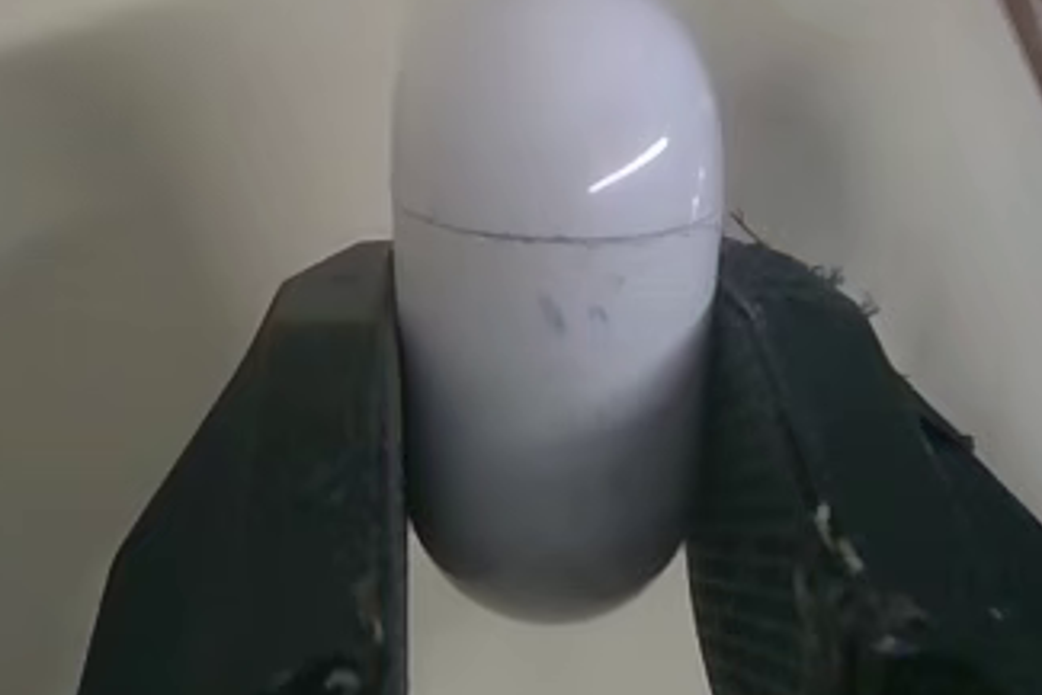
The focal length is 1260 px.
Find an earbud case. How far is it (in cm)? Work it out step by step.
Pixel: (556, 193)
Endpoints: (395, 286), (716, 286)
Size in the image = 716 − 395 = 321 px
Actual size ≈ 2.0 cm
Depth = focal length × actual size ÷ size in the image = 1260 × 2.0 ÷ 321 = 7.9 cm
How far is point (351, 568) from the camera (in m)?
0.06
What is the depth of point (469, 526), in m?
0.08
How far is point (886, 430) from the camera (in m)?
0.07
